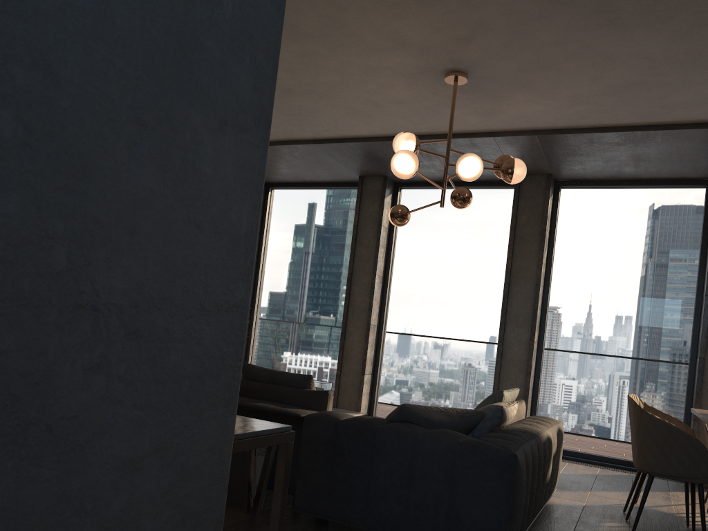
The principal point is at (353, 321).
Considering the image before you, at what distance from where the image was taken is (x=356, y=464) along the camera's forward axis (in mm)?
3053

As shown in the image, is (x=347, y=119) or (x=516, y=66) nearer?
(x=516, y=66)

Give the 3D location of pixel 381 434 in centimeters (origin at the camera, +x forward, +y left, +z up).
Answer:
(303, -14, -56)

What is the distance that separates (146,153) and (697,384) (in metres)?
6.29

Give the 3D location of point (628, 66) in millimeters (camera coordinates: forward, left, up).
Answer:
(4155, -1870, 1734)

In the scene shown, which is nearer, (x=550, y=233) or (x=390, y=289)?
(x=550, y=233)

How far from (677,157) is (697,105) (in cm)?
108

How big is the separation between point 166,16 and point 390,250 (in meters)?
6.95

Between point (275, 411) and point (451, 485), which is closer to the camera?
point (451, 485)

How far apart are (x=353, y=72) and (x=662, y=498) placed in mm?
4203

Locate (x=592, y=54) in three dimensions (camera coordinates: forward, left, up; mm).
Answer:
(4046, -1583, 1770)

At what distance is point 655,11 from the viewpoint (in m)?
3.49

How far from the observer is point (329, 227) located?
7978mm

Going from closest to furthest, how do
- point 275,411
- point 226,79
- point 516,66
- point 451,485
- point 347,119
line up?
point 226,79
point 451,485
point 275,411
point 516,66
point 347,119

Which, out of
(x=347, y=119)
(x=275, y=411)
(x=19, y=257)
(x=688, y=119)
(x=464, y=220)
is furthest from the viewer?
(x=464, y=220)

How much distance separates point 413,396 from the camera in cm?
731

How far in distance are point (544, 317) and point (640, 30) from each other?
11.4 feet

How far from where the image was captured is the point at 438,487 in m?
2.87

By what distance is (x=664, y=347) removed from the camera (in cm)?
622

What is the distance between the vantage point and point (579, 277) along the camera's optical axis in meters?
6.62

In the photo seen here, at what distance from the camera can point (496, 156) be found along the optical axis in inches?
244

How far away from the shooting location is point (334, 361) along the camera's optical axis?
7.80 meters

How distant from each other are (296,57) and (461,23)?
4.38 ft
